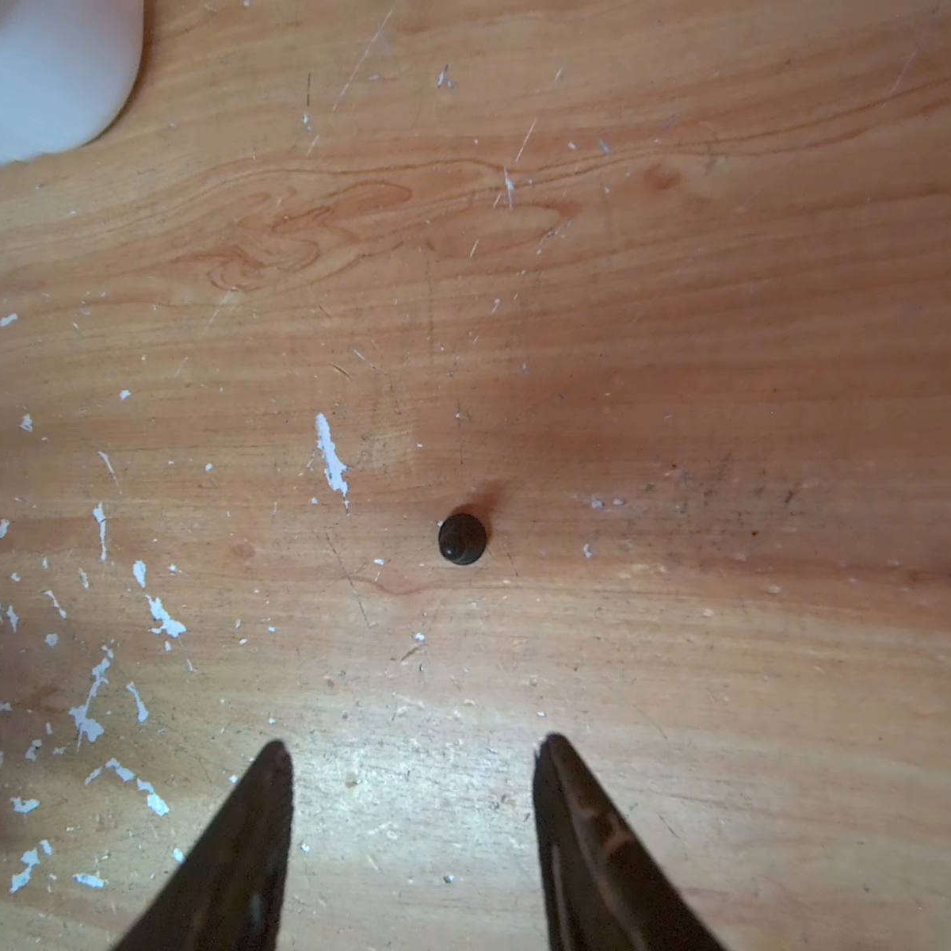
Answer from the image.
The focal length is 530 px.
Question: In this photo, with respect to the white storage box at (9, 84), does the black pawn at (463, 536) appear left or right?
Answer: right

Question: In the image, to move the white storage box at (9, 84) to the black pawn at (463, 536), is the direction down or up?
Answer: down

